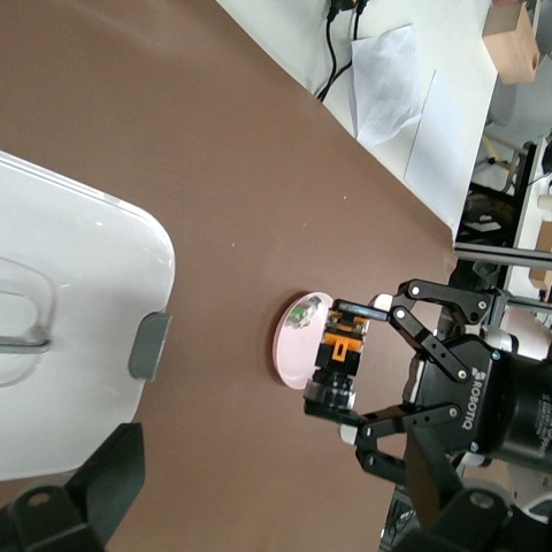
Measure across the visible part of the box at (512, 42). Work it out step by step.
Physical size ~ 14.4 cm
Opposite edges: (487, 50), (534, 36)
Size in pixels = sqrt((534 - 487)**2 + (50 - 36)**2) = 49 px
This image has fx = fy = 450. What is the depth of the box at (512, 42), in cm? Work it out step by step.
Distance = focal length * physical size / size in pixels = 450 * 14.4 / 49 = 132.2 cm
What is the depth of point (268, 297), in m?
0.750
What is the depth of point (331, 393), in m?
0.295
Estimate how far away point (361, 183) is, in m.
0.905
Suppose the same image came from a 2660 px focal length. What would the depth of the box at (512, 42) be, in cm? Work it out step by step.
Distance = focal length * physical size / size in pixels = 2660 * 14.4 / 49 = 781.7 cm
